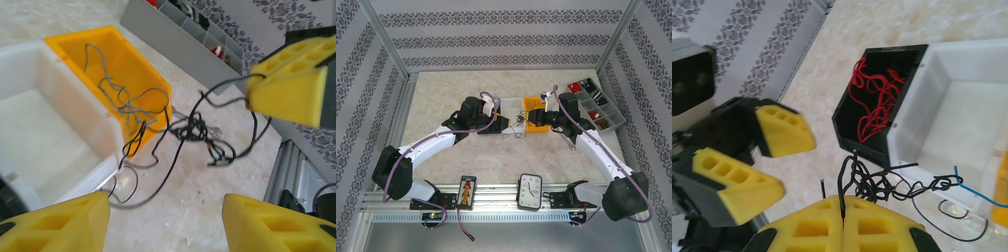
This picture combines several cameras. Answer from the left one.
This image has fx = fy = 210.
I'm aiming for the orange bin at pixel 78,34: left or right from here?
left

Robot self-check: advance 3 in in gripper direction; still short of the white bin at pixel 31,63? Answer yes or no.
yes

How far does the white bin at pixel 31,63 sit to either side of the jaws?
6.4 in to the left

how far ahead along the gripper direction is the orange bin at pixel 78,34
approx. 9.4 in

